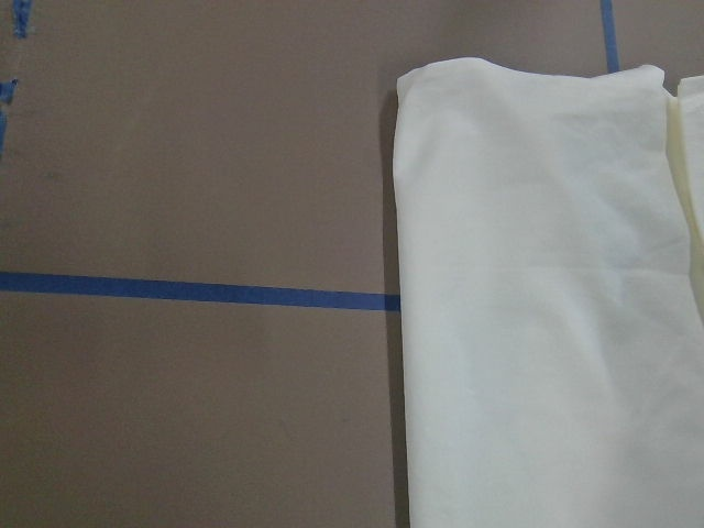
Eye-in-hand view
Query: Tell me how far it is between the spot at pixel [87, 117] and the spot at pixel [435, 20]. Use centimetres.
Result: I get 23.4 centimetres.
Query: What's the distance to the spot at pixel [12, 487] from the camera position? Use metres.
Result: Roughly 0.244 metres from the viewpoint.
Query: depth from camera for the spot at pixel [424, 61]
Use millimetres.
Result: About 345 millimetres.
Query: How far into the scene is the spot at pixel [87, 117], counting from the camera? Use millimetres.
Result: It's about 291 millimetres away.
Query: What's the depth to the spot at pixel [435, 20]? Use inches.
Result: Roughly 13.9 inches from the viewpoint.
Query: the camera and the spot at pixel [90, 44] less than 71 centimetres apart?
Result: Yes
